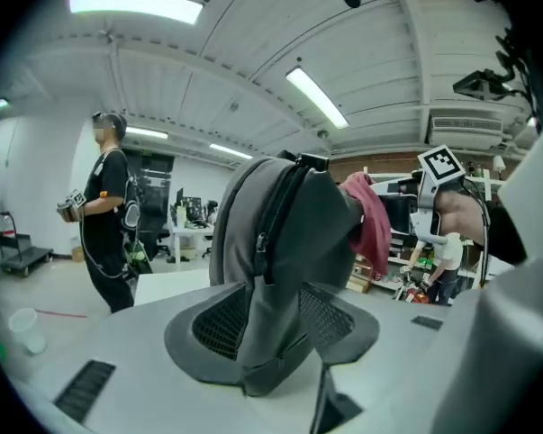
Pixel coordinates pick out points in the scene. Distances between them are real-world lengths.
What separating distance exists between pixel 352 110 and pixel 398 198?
8.698 ft

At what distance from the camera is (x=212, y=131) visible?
9.813ft

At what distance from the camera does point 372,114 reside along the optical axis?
165.4 cm

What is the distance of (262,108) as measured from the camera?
2.12 m

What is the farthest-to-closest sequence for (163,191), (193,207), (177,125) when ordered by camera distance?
(163,191) → (177,125) → (193,207)

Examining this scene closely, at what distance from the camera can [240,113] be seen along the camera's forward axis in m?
2.31

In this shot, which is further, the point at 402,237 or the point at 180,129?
the point at 180,129

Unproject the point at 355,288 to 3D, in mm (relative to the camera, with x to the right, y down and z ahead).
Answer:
(1270, 1096, 1749)

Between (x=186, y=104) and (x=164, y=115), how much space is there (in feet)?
2.45

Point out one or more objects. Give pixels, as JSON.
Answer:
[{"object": "backpack", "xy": [273, 230]}]

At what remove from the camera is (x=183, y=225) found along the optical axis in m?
1.57

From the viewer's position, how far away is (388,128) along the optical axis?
1886mm

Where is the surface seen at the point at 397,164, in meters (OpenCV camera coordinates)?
(2.542, -1.072, 2.065)

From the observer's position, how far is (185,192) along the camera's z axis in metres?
4.07

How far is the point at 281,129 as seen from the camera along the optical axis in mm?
2764

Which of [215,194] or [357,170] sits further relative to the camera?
[215,194]

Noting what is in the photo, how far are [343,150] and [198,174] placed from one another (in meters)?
4.41

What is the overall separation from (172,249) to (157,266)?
0.50 m
